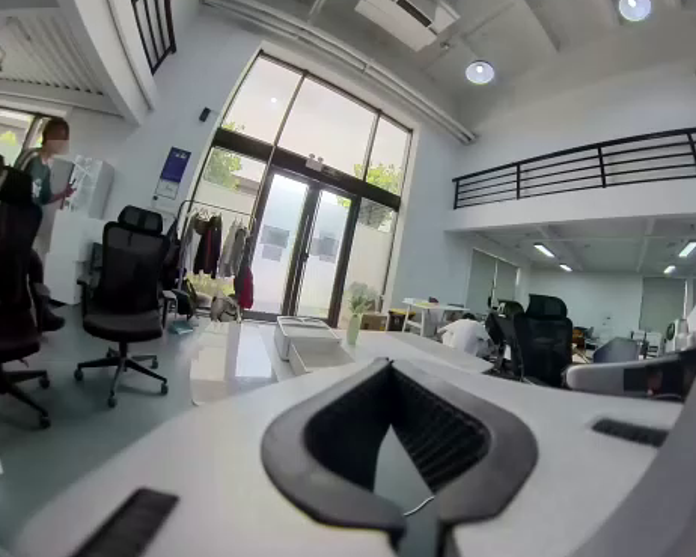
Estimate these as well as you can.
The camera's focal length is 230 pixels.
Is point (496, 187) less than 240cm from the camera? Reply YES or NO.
NO
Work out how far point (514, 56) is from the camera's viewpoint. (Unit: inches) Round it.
100in
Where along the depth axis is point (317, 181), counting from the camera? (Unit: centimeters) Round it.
371cm
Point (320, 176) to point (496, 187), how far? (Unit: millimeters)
3647mm
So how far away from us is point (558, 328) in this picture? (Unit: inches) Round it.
47in
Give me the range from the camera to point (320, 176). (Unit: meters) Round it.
3.73m
